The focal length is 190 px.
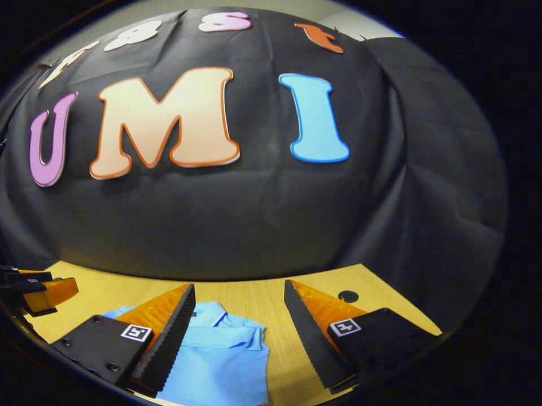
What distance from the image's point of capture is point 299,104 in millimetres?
388

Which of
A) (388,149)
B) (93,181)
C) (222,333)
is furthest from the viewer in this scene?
(388,149)

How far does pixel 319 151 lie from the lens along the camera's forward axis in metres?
0.416

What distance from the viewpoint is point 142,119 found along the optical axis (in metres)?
0.275

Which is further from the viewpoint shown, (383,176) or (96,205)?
(383,176)

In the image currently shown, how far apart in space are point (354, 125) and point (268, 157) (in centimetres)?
29.8

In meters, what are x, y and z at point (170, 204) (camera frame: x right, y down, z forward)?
(-0.211, 0.004, 0.337)

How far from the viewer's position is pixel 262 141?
0.374 meters

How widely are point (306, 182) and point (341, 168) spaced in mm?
117

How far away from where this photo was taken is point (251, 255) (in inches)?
16.37

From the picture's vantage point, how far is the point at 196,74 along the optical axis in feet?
0.979

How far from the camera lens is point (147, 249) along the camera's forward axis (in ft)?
1.117

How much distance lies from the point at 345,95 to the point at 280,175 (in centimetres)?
38.1

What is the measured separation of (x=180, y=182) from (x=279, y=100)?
32.2 cm

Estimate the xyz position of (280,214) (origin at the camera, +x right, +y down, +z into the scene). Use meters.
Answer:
(0.022, 0.030, 0.414)

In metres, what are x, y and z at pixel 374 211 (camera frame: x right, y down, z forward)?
(0.356, 0.028, 0.541)

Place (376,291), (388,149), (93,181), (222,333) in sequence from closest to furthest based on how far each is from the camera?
(222,333) → (93,181) → (376,291) → (388,149)

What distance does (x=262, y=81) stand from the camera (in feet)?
1.168

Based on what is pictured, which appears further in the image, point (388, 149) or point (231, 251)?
point (388, 149)

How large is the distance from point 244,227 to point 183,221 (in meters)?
0.138

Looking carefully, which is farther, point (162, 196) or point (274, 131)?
point (274, 131)

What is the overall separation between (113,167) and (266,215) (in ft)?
1.223

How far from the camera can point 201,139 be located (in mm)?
332
